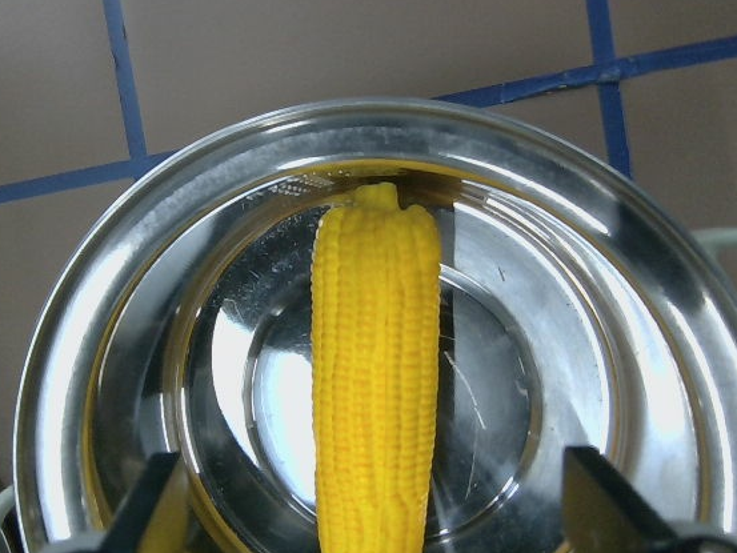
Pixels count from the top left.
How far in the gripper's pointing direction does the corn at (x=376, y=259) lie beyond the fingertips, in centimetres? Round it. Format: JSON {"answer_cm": 7}
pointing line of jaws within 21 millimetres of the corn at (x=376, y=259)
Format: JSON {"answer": false}
